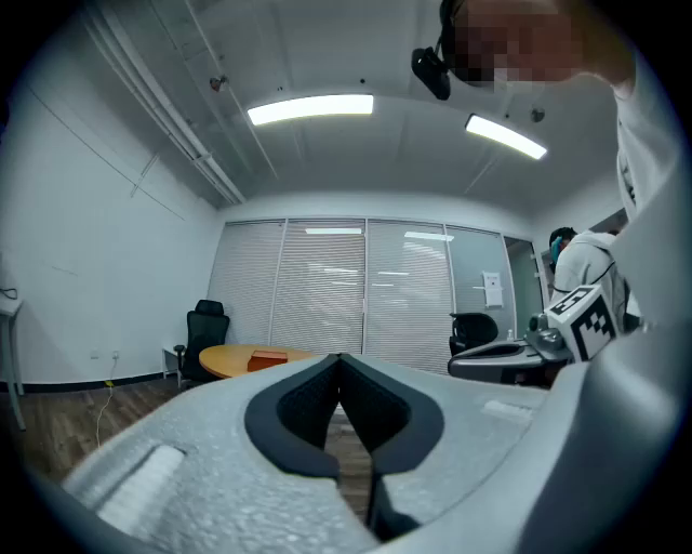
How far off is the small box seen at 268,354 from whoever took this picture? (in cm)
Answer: The depth is 106.6 cm.
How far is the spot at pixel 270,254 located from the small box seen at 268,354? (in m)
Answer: ~1.432 m
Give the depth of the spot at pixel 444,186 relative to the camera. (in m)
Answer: 2.303 m from the camera.
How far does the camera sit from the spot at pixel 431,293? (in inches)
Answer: The depth is 75.1 in.
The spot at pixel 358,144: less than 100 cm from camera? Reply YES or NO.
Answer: NO
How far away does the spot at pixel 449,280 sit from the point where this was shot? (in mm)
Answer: Around 1939 mm.
